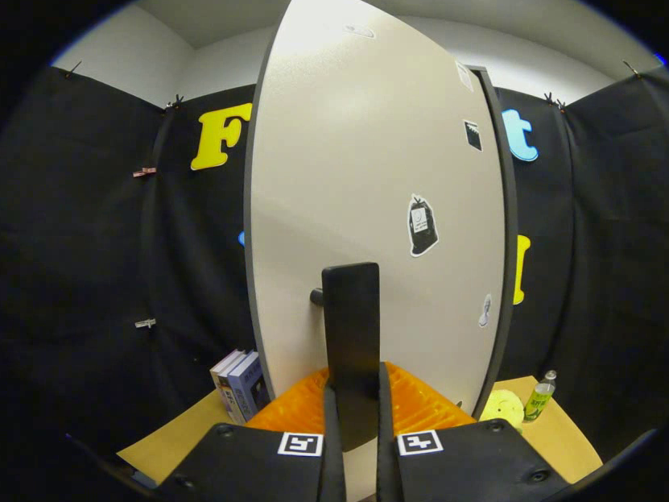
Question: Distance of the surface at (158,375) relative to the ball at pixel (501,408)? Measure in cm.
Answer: 115.3

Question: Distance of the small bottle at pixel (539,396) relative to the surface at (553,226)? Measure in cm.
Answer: 74.7

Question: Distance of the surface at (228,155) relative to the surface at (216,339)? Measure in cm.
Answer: 74.1

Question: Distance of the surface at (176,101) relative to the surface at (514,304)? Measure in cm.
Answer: 175.2

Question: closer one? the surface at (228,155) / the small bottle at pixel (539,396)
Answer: small bottle at pixel (539,396)

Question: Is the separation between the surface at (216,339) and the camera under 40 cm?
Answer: no

